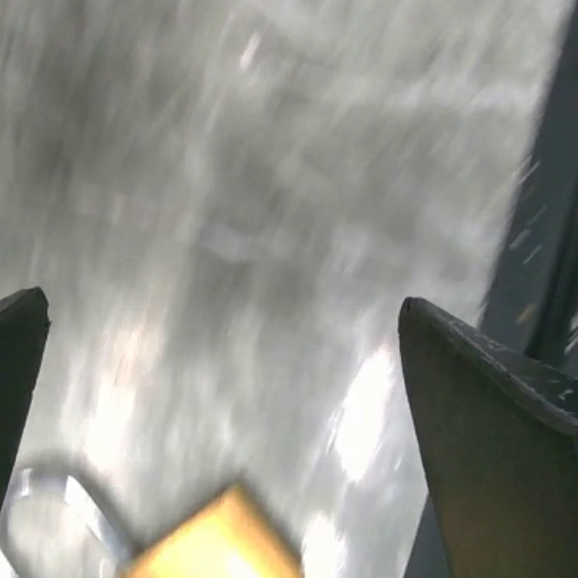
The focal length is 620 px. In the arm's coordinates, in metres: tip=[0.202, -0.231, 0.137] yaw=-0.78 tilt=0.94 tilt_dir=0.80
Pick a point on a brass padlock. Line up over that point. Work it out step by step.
Brass padlock: at (223, 562)
Spot straight below the gripper: (243, 292)
Error right in the image ≈ -0.007 m
Error up in the image ≈ -0.112 m
Image right, in the arm's axes = (cos(yaw), sin(yaw)) = (cos(-0.78), sin(-0.78)) = (0.711, -0.703)
Image up, in the arm's axes = (-sin(yaw), cos(yaw)) = (0.703, 0.711)
Move = error right * image right + error up * image up = -0.007 * (0.711, -0.703) + (-0.112) * (0.703, 0.711) = (-0.084, -0.075) m
Goal = tip + move = (0.202, -0.231) + (-0.084, -0.075) = (0.118, -0.306) m
Length of the move = sqrt((-0.084)^2 + (-0.075)^2) = 0.113 m
Lined up already (within 0.02 m)? 0.113 >= 0.02, so no
